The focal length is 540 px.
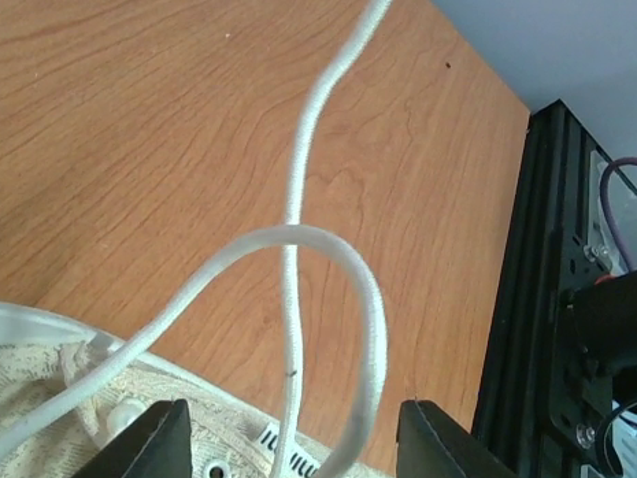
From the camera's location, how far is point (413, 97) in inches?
16.93

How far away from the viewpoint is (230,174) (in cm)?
27.8

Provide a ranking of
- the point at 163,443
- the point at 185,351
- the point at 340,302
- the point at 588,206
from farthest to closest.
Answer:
the point at 588,206, the point at 340,302, the point at 185,351, the point at 163,443

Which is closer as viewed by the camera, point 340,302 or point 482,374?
point 340,302

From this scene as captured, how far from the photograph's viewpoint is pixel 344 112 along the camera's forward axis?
1.195ft

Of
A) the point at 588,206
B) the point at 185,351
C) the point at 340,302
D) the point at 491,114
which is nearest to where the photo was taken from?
the point at 185,351

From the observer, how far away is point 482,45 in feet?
2.027

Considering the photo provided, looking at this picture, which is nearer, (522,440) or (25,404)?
(25,404)

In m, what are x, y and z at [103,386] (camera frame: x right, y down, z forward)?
(-0.061, 0.042, 0.149)

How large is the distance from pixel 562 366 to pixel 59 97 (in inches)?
13.77

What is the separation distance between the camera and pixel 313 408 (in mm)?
251

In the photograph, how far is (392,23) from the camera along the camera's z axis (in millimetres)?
461

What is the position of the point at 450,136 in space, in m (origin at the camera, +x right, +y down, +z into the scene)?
(0.106, -0.083, 0.441)

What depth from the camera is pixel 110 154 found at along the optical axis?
23.9cm

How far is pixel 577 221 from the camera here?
0.512m

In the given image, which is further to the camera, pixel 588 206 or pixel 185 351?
pixel 588 206

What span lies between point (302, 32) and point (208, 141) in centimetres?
14.0

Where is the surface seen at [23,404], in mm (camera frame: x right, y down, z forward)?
(-81, 46, 142)

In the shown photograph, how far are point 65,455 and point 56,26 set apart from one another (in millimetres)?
203

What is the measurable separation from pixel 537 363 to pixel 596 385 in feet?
0.162

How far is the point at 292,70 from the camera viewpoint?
0.348m

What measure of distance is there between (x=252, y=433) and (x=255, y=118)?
0.191m
